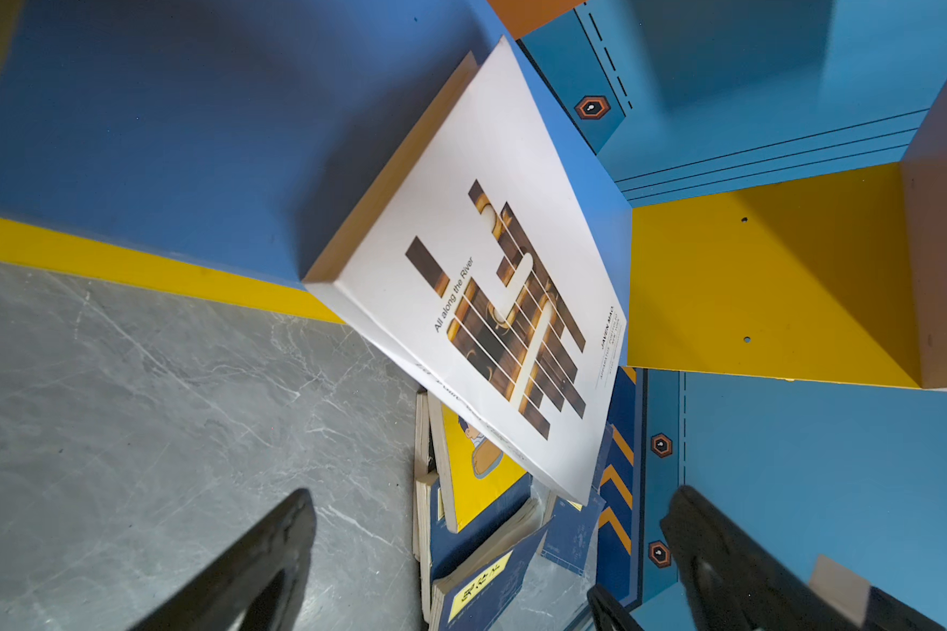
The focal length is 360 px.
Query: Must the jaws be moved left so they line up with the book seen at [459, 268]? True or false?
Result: True
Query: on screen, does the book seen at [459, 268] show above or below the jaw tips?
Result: Above
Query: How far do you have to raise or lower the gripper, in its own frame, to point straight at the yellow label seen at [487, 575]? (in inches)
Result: 13.3 inches down
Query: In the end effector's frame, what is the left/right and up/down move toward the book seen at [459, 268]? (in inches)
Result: 0.6 inches left / 0.9 inches up
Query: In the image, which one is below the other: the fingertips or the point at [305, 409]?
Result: The fingertips
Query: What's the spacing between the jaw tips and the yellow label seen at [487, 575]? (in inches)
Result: 14.8 inches
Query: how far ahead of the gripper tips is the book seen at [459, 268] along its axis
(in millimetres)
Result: 103 millimetres
